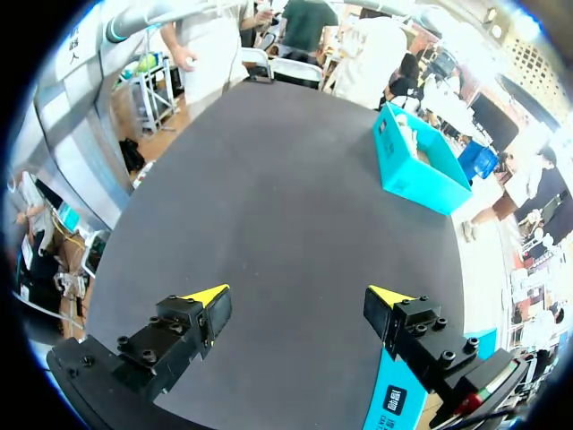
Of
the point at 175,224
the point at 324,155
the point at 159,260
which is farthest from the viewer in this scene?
the point at 324,155

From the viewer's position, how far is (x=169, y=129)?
4.841 ft

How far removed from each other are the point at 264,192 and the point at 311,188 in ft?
0.364

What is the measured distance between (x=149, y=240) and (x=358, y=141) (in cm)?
67.5

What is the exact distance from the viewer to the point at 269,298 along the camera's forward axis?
1.010ft

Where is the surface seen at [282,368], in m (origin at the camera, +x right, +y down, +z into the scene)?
(-0.029, 0.253, 0.248)

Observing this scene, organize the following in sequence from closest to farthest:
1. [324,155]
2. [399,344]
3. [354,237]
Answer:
[399,344], [354,237], [324,155]

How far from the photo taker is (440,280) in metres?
0.391

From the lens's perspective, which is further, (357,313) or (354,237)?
(354,237)

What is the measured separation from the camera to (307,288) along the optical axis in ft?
1.084

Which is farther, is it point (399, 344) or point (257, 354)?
point (257, 354)

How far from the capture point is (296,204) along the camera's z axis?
1.362 feet

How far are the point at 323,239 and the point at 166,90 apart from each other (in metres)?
2.347

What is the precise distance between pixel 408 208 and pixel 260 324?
0.490m

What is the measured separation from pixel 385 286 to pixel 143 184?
632 mm

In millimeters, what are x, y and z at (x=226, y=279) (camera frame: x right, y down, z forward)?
(-131, 105, 308)

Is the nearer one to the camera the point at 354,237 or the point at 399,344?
the point at 399,344

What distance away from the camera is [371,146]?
602 mm

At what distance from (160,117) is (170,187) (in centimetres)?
191.3

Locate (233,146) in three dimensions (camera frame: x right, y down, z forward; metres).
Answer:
(-0.181, -0.203, 0.469)

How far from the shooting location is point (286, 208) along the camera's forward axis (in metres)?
0.405

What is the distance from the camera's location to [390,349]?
68mm

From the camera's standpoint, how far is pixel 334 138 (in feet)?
1.886
